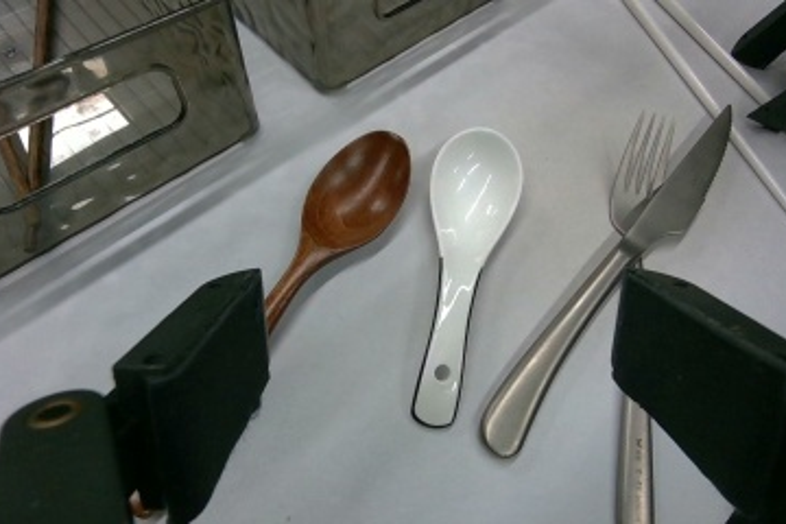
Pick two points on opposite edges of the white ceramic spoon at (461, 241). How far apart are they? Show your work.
True size ≈ 13.3 cm
Edge pixels: (417, 418), (489, 130)
Apparent size = √((489 - 417)² + (418 - 130)²) = 297 px
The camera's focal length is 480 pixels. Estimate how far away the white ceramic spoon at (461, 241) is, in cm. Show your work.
Depth = focal length × true size / apparent size = 480 × 13.3 / 297 = 21.5 cm
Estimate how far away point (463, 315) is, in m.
0.193
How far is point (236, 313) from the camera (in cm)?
8.3
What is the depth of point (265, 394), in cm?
18.5
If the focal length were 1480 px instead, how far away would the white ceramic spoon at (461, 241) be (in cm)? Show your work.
Depth = focal length × true size / apparent size = 1480 × 13.3 / 297 = 66.3 cm
